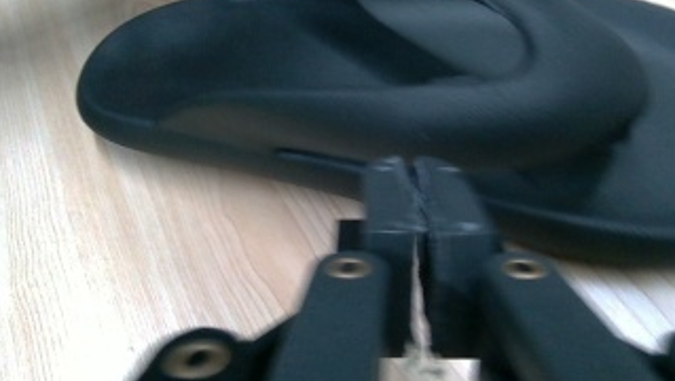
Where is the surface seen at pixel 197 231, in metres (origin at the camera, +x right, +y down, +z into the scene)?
(-0.055, 0.016, 0.190)

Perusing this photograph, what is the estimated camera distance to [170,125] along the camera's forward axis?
0.616 ft

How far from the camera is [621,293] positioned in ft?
0.435

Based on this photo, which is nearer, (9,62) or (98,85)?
(98,85)

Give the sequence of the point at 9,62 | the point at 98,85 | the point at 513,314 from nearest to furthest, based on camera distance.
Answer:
1. the point at 513,314
2. the point at 98,85
3. the point at 9,62

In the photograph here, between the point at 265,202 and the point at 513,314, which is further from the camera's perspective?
the point at 265,202

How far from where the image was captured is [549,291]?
6.5 centimetres

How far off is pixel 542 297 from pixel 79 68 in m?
0.282

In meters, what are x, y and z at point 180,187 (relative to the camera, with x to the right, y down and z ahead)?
(-0.067, -0.002, 0.204)

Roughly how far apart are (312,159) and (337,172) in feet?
0.033

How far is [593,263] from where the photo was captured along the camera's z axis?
0.133 metres

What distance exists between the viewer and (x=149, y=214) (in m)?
0.201

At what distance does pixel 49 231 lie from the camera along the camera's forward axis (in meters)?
0.211

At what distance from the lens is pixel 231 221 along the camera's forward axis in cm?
18.7

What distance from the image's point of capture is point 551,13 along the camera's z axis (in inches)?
4.87

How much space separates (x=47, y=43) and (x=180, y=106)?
169 millimetres

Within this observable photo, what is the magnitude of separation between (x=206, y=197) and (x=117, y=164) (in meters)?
0.056

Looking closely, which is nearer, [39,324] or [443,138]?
[443,138]

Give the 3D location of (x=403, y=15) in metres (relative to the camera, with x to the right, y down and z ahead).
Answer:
(0.024, -0.064, 0.165)

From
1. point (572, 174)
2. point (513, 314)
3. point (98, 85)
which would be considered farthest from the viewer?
point (98, 85)

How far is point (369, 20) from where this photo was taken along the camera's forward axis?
173 mm

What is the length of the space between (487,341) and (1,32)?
0.364 meters

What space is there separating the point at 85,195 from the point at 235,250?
0.281ft
